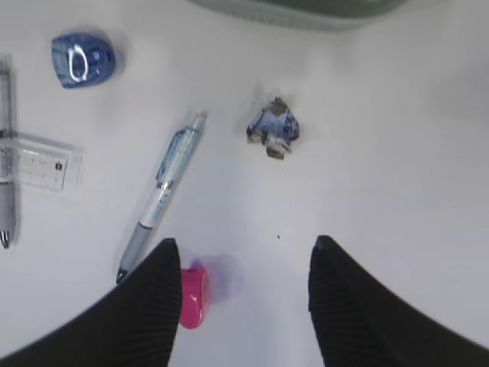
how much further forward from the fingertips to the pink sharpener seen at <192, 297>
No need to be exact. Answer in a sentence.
For the fingertips to be even with the pink sharpener seen at <192, 297>, the arm must advance 4 in.
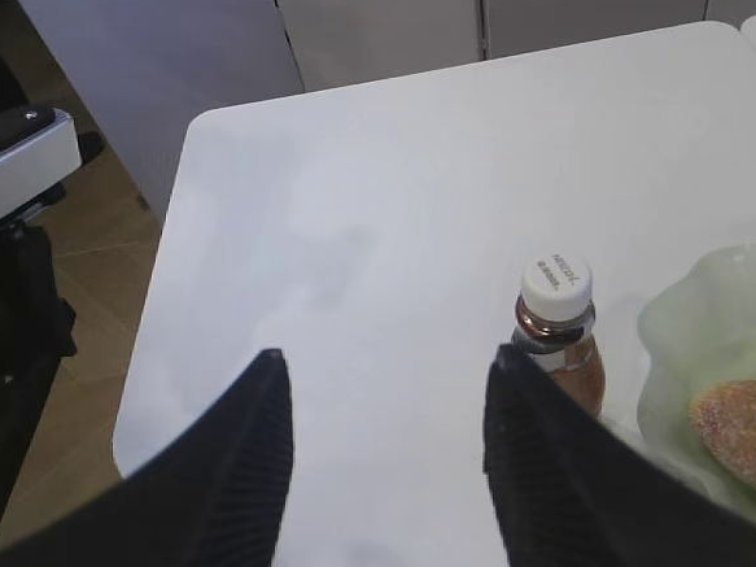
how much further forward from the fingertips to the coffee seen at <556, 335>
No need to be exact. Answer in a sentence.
For the fingertips to be even with the coffee seen at <556, 335>, the arm must advance 6 in.
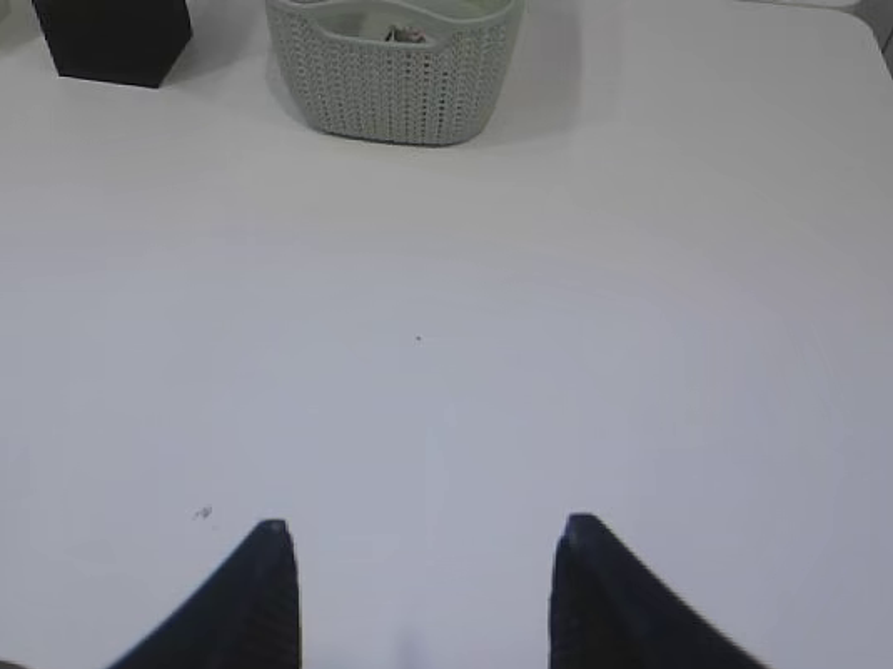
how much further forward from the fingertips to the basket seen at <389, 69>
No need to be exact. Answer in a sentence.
For the fingertips to be even with the basket seen at <389, 69>, the arm must advance 16 in.
